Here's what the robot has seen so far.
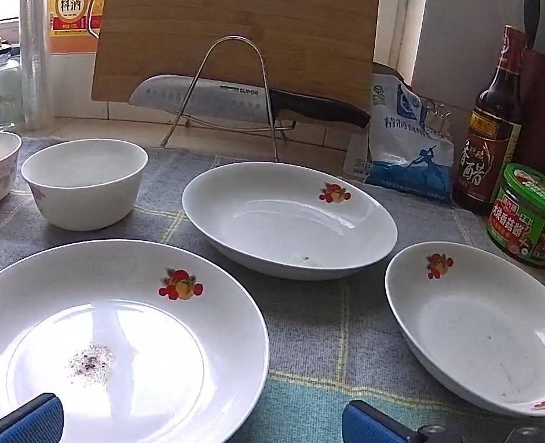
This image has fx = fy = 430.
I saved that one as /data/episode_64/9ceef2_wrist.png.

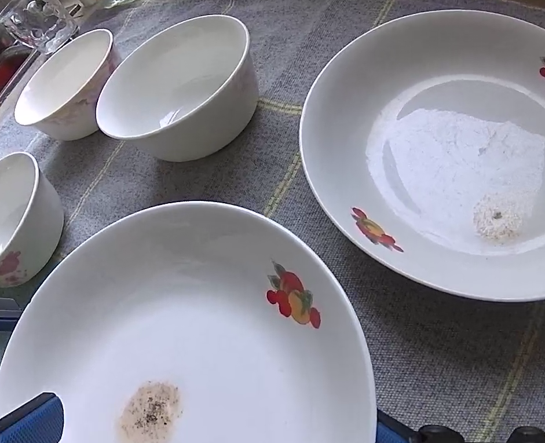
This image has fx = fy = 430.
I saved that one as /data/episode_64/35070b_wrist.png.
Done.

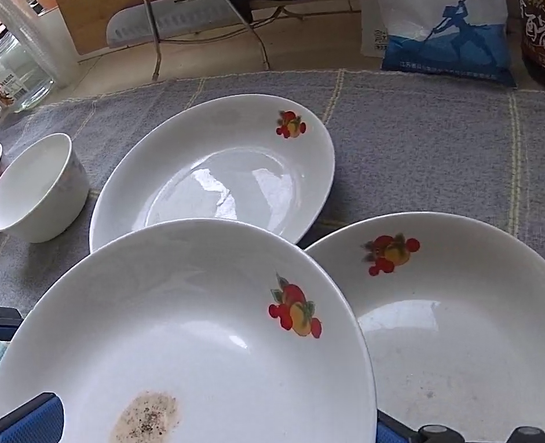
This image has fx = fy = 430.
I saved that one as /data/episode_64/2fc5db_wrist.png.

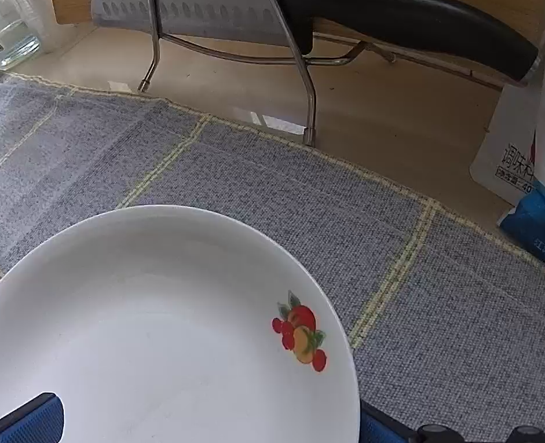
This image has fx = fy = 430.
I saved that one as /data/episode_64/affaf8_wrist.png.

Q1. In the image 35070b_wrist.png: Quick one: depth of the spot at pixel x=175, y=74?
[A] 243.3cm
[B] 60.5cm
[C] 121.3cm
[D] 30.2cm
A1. D

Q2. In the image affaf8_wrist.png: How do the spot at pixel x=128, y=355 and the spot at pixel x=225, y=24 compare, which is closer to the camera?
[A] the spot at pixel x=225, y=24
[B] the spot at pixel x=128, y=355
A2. B

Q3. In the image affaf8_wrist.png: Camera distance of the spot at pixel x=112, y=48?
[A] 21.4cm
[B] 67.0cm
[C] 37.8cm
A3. C

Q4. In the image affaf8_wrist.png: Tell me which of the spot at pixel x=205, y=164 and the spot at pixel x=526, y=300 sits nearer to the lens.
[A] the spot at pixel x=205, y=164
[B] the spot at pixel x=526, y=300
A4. B

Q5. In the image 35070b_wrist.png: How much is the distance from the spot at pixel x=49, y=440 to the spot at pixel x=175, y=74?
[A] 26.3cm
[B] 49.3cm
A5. A

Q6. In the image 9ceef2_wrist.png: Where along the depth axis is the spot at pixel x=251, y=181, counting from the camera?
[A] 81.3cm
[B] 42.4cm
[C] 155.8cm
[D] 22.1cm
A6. B

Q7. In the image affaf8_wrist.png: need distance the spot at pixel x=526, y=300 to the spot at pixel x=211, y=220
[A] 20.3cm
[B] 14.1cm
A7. B

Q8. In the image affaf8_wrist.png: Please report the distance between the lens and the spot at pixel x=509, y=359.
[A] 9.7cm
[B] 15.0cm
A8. B

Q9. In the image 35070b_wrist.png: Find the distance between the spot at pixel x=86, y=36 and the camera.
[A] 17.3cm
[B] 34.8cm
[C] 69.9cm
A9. B

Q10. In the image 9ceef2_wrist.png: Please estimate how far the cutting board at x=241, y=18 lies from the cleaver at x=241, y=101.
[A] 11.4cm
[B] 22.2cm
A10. A

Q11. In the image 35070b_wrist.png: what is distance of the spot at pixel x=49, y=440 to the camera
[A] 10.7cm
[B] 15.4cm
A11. A

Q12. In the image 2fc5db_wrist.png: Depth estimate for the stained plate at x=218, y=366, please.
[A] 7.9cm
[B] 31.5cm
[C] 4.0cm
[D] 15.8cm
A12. D

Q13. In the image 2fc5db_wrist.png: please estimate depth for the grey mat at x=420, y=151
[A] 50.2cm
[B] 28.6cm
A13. B

